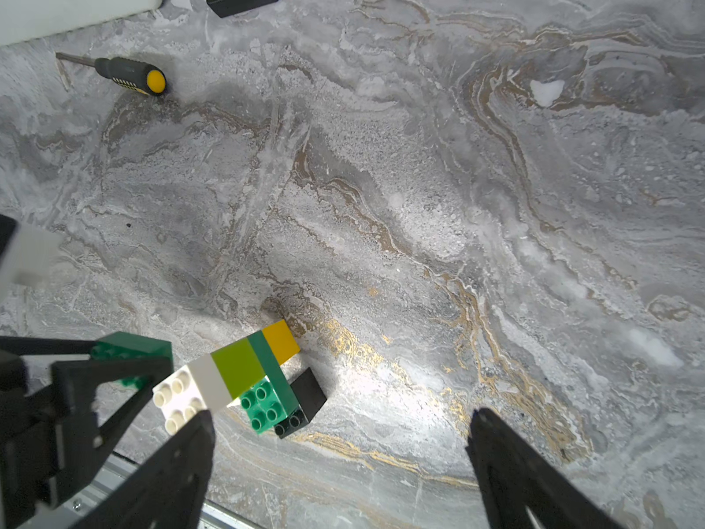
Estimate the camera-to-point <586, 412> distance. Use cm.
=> 21.5 centimetres
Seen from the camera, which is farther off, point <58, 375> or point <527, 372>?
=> point <527, 372>
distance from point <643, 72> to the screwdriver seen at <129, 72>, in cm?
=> 42.6 centimetres
